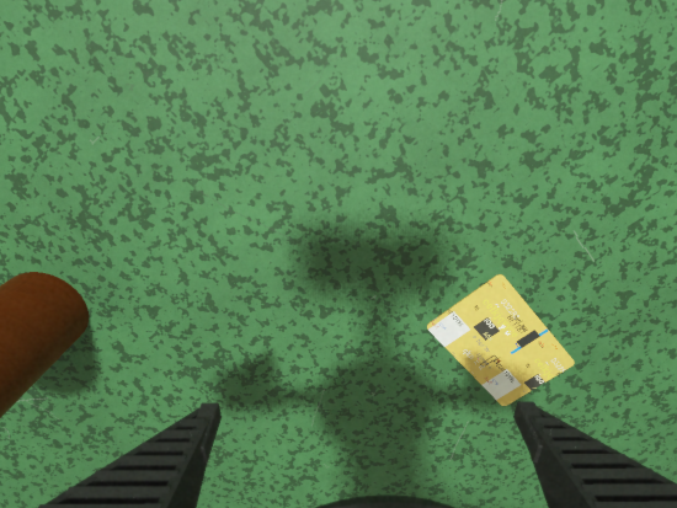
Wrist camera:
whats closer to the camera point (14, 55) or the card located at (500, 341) Point (14, 55)
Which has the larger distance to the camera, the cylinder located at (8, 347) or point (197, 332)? Point (197, 332)
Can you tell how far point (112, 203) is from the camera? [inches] 8.6 in
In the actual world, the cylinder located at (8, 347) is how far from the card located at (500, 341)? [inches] 10.1 in
